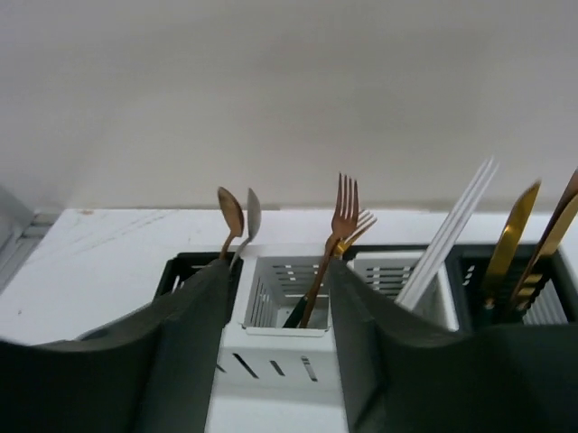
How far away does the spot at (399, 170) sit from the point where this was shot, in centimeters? 47.8 centimeters
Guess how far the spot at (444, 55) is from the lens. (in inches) 13.9 inches
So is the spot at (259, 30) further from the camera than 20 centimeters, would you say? Yes
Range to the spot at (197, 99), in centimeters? 43.7 centimeters
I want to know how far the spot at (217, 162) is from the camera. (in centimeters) 51.8 centimeters
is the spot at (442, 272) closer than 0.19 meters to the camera No
